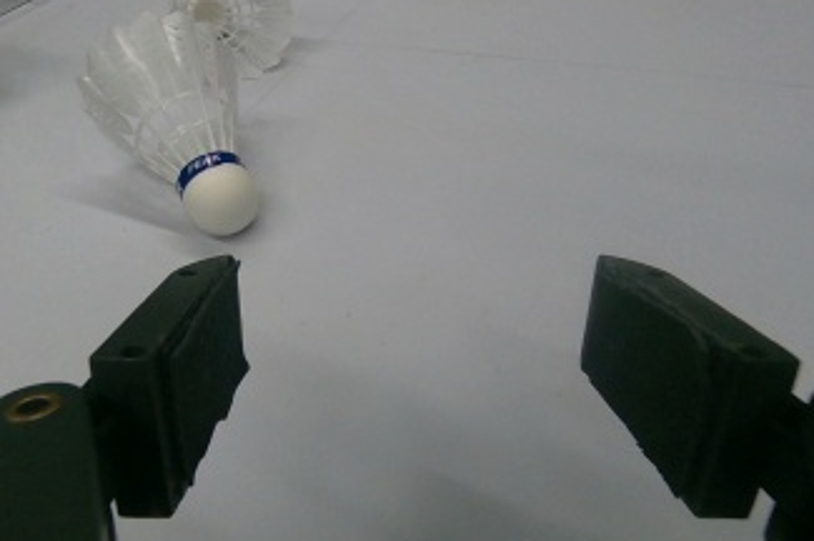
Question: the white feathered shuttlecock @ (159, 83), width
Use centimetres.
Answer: 5.0 centimetres.

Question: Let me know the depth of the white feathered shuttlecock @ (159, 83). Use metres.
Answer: 0.191 metres.

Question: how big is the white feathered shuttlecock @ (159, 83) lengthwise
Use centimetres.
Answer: 7.1 centimetres.

